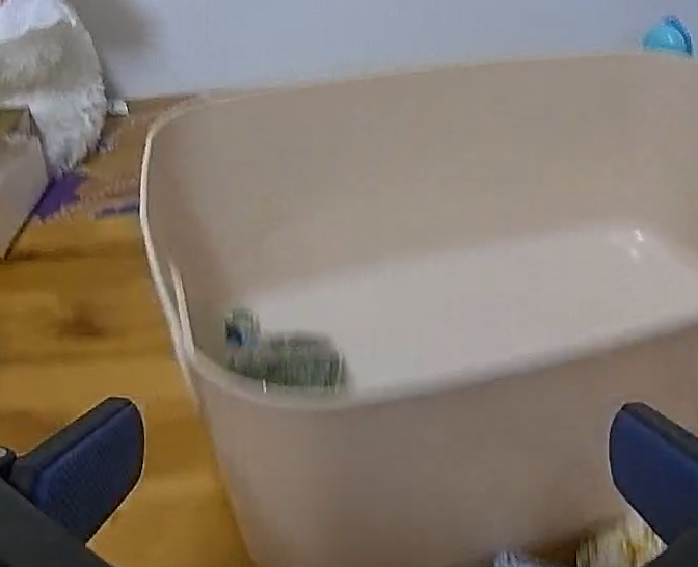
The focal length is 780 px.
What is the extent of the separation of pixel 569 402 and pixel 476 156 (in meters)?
0.211

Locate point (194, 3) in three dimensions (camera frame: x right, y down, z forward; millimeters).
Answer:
(-130, -231, 606)

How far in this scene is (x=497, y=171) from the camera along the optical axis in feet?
1.323

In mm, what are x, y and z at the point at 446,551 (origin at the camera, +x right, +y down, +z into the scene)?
(32, 90, 246)

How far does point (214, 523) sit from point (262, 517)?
74 mm

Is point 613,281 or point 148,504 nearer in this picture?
point 148,504

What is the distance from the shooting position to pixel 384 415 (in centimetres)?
19.0

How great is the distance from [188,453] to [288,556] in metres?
0.102

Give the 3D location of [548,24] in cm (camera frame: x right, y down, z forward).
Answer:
(18.2, -23.5, 66.3)

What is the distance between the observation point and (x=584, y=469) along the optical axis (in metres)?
0.237

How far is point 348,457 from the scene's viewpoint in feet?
0.654

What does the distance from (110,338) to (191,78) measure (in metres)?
0.328

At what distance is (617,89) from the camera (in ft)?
1.298

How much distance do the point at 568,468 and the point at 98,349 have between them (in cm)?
24.8

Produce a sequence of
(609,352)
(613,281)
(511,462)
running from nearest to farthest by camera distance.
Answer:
1. (609,352)
2. (511,462)
3. (613,281)

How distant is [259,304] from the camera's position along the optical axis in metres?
0.392

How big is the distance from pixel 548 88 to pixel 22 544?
14.29 inches

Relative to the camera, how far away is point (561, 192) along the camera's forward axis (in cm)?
42.1

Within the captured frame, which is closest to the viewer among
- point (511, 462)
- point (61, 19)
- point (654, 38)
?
point (511, 462)

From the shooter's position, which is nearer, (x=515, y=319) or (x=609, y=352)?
(x=609, y=352)

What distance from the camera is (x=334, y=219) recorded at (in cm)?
39.0

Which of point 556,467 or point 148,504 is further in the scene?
point 148,504

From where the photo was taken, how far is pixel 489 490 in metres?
0.228
